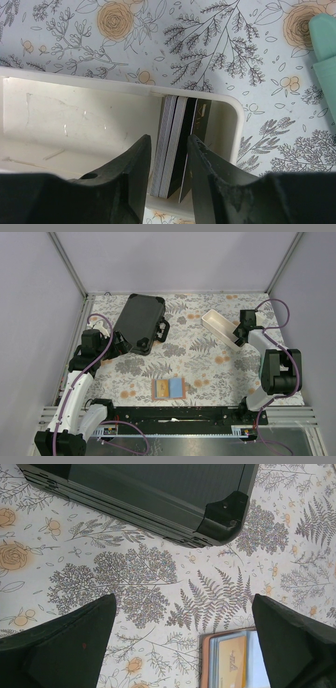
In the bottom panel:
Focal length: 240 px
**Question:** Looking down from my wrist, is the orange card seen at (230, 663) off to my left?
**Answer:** Nope.

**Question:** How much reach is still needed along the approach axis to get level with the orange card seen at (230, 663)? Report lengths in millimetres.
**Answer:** 44 mm.

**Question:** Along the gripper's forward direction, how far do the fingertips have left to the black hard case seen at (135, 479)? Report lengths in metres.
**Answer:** 0.098 m.

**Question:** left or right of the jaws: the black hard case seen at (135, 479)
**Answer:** Left.

